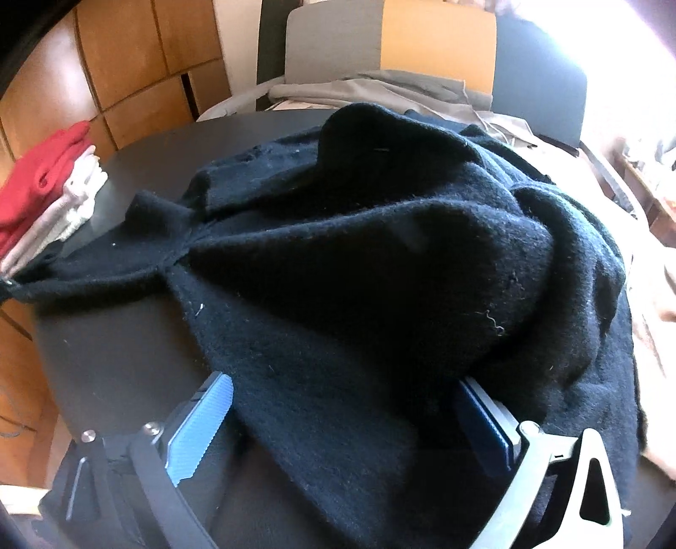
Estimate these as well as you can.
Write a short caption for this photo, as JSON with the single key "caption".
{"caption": "A gripper reaches toward a crumpled dark garment on a table"}
Please compare the spot at (x=338, y=343) and the spot at (x=418, y=482) and say which is nearer to the camera. Reply in plain English.
Checking the spot at (x=338, y=343) against the spot at (x=418, y=482), the one with less depth is the spot at (x=418, y=482).
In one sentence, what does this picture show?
A crumpled dark cloth lies on a dark tabletop in front of two gripper fingers with blue pads, with red and white folded fabric to the left and a chair with a grey, yellow and blue back behind.
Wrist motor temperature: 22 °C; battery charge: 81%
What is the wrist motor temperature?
22 °C
Depth of the spot at (x=249, y=166) minus depth of the black knit sweater at (x=380, y=262)? Report lengths in cm. Round it. Reply in plain English.
The extra depth of the spot at (x=249, y=166) over the black knit sweater at (x=380, y=262) is 11 cm.
The spot at (x=338, y=343) is how far from the black knit sweater at (x=380, y=262)? Report lengths in cm. Round it. Reply in plain English.
The black knit sweater at (x=380, y=262) and the spot at (x=338, y=343) sit about 4 cm from each other.
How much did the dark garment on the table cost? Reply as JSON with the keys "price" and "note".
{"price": null, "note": "The price can't be told from the photo."}
Let me know the depth of the spot at (x=256, y=406). Report lengths in cm. Round it. Reply in plain English.
Measured from the camera, the spot at (x=256, y=406) is 10 cm away.
